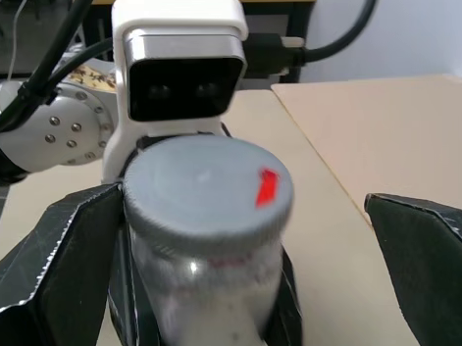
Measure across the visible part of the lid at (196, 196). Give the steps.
Real span ≈ 4.2 cm
Opposite edges: (125, 196), (292, 196)
Span in the image = 292 - 125 = 167 px
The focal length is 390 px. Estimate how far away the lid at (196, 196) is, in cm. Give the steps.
Distance = focal length * real span / span in the image = 390 * 4.2 / 167 = 9.8 cm
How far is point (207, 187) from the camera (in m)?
0.097
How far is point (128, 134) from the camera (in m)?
0.161
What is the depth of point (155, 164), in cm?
11.1
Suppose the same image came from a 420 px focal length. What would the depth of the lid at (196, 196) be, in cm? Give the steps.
Distance = focal length * real span / span in the image = 420 * 4.2 / 167 = 10.6 cm
